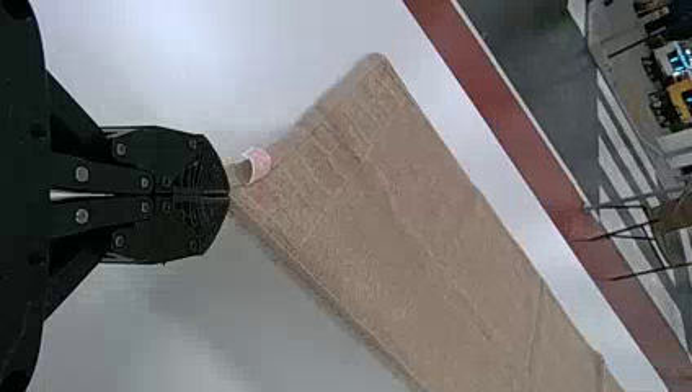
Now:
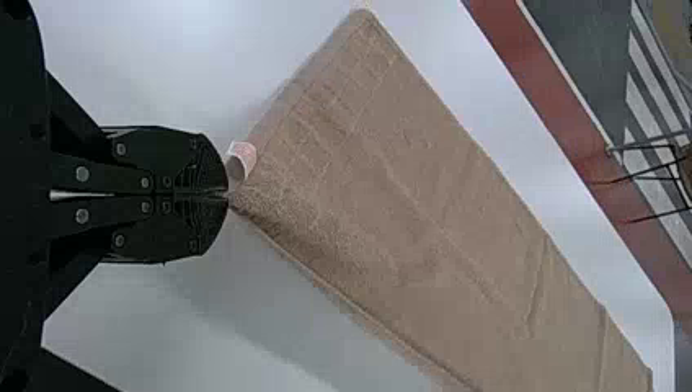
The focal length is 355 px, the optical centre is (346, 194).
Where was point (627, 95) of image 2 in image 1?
[599, 156]
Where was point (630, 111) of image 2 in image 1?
[603, 172]
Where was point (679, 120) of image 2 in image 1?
[648, 181]
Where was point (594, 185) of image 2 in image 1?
[575, 242]
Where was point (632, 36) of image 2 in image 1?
[599, 102]
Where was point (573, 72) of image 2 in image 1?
[550, 134]
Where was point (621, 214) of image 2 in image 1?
[601, 272]
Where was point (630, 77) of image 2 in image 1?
[601, 139]
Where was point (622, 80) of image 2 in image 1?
[594, 142]
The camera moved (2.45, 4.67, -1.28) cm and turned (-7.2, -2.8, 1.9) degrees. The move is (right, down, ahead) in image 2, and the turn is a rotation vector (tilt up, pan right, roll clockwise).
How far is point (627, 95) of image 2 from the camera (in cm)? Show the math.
Same point in image 1: (599, 156)
Lens distortion: small
With the camera's turn undone = (599, 156) rotated by (7.2, 2.8, -1.9) degrees = (630, 98)
Parallax in x = 630 - 627 = 3 px, too small to triangulate
Depth by eye ≈ 386.5 cm
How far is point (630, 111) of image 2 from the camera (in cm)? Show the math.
Same point in image 1: (603, 172)
Lens distortion: small
With the camera's turn undone = (603, 172) rotated by (7.2, 2.8, -1.9) degrees = (634, 116)
Parallax in y = 116 - 111 = 5 px, too small to triangulate
Depth by eye ≈ 382.3 cm
